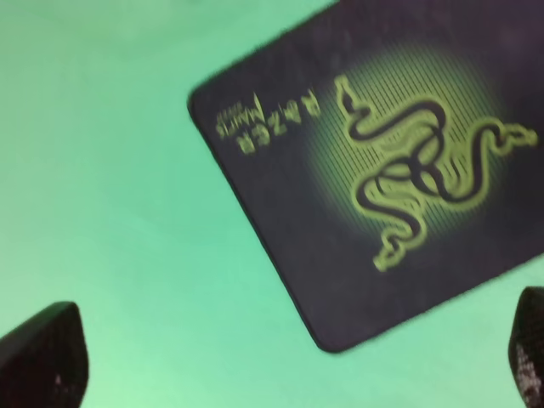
The axial distance from the jaws to the green snake-shaped logo is twenty-seven centimetres.
The horizontal offset in the image from the tool tip to the green snake-shaped logo is eleven centimetres right.
